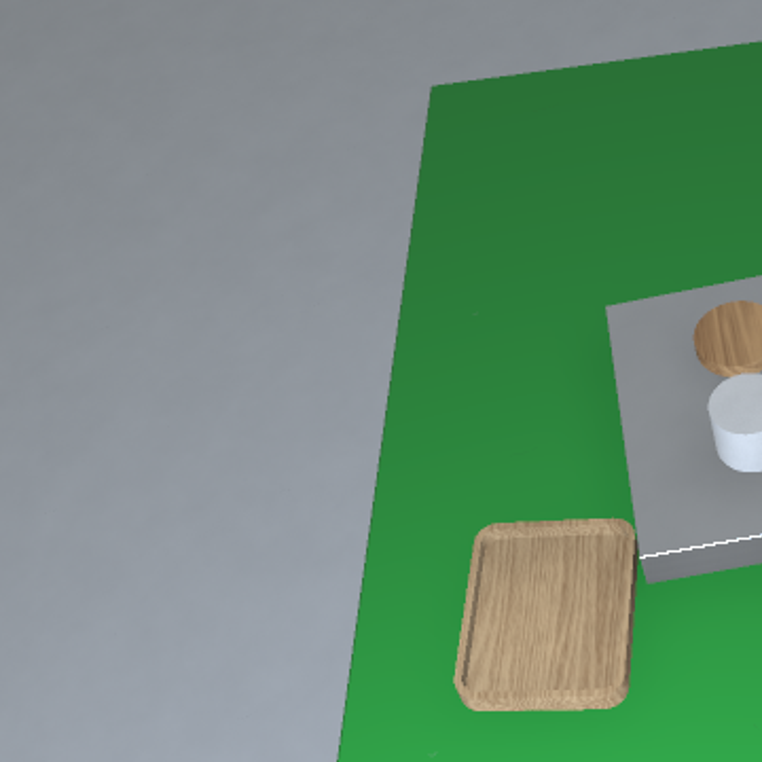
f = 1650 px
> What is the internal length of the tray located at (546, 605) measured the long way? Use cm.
11.1 centimetres
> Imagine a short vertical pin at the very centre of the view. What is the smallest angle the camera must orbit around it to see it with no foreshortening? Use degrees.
46°
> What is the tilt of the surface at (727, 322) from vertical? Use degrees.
90°
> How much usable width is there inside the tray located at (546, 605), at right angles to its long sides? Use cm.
9.0 centimetres
